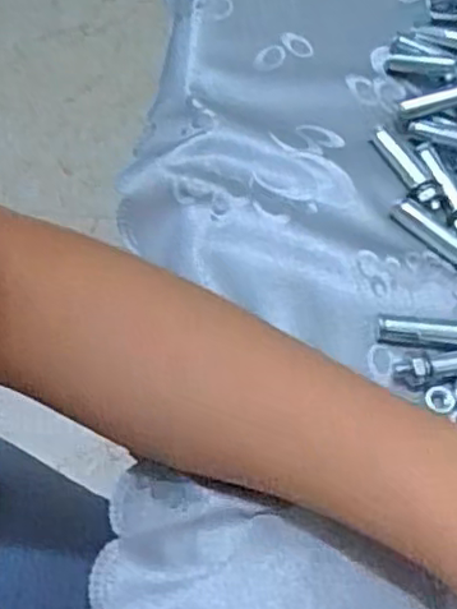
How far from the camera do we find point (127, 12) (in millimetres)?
1339

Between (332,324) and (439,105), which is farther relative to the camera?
(439,105)

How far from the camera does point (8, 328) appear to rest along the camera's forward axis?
11.78 inches

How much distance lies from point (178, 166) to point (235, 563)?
19.4 centimetres

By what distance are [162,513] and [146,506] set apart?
0.036 ft

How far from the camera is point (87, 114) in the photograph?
1.284 meters

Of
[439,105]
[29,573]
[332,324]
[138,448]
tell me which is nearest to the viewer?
[138,448]

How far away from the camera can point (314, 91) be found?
417 millimetres

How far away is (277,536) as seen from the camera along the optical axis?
314 mm

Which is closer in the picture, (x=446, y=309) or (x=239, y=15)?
(x=446, y=309)

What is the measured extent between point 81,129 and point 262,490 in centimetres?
106.4

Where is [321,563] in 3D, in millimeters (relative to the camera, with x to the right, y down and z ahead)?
(36, 103, 314)

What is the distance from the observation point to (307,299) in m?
0.361

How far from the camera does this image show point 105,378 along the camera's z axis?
0.298 metres

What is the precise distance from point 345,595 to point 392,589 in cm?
1.9

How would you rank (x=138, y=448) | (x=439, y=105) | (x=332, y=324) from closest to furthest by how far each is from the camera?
(x=138, y=448) < (x=332, y=324) < (x=439, y=105)

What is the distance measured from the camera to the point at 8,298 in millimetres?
300

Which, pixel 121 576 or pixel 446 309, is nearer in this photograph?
pixel 121 576

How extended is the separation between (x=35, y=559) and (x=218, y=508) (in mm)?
243

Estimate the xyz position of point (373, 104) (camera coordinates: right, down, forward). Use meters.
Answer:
(0.079, -0.110, 0.416)

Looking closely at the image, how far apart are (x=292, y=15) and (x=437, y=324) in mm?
206

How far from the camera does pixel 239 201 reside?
14.65 inches

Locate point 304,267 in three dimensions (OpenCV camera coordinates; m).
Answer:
(0.036, -0.018, 0.365)
